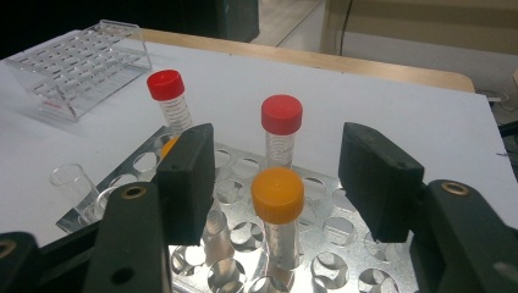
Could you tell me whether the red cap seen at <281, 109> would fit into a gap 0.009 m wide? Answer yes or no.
No
